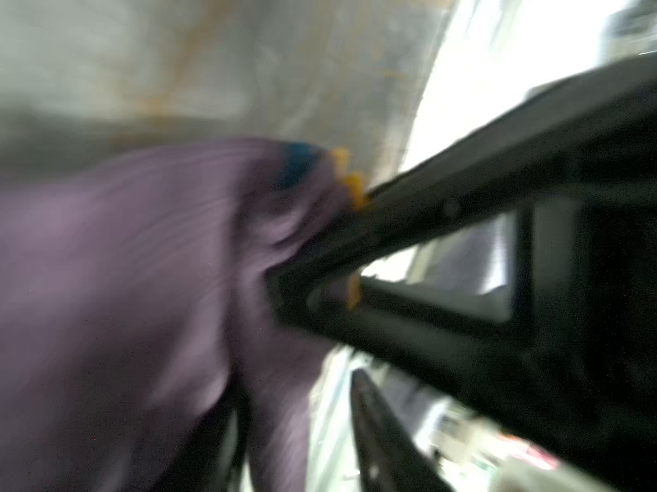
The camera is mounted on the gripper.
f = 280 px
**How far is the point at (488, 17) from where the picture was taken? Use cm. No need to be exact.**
Close to 14 centimetres.

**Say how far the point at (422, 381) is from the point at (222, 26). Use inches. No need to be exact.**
My estimate is 3 inches.

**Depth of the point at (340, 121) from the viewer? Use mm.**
Looks like 92 millimetres.

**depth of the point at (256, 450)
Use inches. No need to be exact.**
It's 3 inches away.

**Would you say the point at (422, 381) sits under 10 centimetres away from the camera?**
yes

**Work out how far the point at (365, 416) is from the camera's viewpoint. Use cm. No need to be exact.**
The point at (365, 416) sits about 9 centimetres away.

